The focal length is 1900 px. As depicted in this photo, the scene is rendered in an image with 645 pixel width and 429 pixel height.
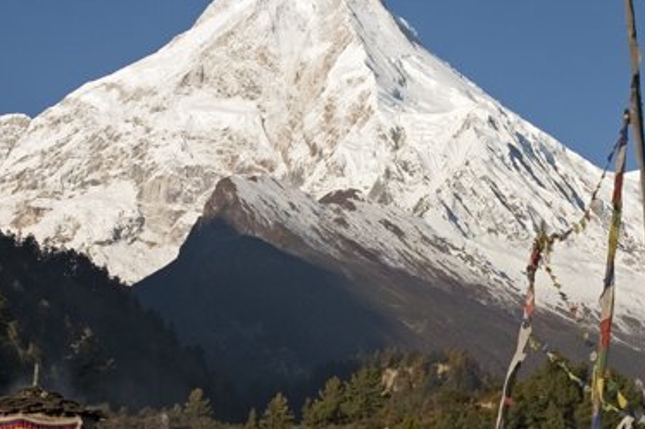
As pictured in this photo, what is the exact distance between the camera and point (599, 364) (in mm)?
33689

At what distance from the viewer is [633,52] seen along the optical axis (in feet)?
109

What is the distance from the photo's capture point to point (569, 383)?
74996 millimetres

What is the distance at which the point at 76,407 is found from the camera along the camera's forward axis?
1153 inches

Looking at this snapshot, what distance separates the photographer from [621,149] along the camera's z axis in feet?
113

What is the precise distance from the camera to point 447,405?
248 feet

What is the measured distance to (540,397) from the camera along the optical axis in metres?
72.8

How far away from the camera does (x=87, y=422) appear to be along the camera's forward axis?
29591 mm

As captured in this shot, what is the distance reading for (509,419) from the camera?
2627 inches
